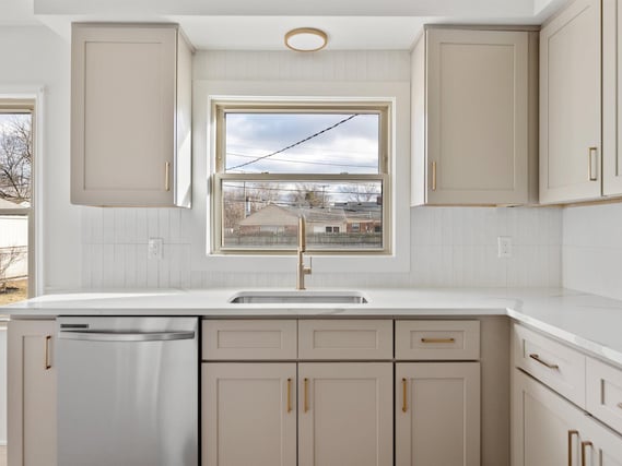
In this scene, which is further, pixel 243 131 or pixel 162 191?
pixel 243 131

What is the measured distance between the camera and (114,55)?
2.09 meters

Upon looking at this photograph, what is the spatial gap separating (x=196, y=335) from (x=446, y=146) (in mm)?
1430

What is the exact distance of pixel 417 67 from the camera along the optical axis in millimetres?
2250

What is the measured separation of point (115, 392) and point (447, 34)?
218 cm

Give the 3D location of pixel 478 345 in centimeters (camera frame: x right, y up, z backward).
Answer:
(69, -47, -180)

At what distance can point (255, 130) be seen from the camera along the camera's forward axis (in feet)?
8.32

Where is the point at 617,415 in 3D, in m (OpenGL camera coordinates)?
(0.82, -0.49, -1.16)

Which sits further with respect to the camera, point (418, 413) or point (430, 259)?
point (430, 259)

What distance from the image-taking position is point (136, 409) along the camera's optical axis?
1.77 metres

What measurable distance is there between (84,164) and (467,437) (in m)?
2.12

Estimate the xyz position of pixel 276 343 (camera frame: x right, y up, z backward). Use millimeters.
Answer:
(-144, -455, -1792)

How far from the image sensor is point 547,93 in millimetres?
2016

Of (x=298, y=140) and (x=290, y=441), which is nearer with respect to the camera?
(x=290, y=441)

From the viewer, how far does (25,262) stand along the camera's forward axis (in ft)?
8.21

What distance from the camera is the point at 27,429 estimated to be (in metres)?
1.83

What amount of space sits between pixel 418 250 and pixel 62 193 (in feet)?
6.51

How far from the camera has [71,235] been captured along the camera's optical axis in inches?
95.2

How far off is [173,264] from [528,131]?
1.96m

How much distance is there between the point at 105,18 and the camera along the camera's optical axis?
2047 mm

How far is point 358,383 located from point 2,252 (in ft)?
7.06
